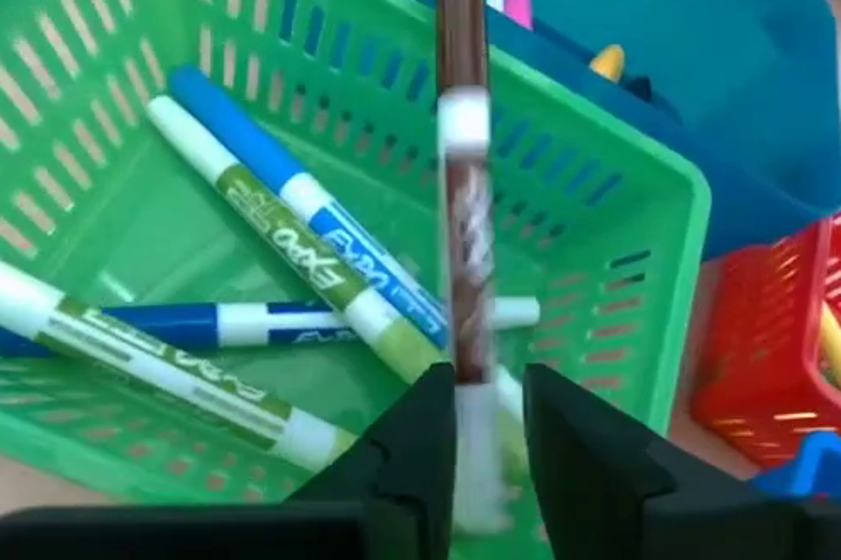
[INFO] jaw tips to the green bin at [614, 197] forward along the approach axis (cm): 5.0
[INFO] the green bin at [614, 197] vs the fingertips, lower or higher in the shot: higher
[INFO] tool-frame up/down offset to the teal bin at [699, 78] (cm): up: 6.0
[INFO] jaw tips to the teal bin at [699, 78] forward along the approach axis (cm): 15.9
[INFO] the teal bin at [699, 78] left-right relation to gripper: right
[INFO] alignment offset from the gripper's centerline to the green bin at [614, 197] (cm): right: 3.9, up: 2.8
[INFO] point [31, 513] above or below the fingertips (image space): below
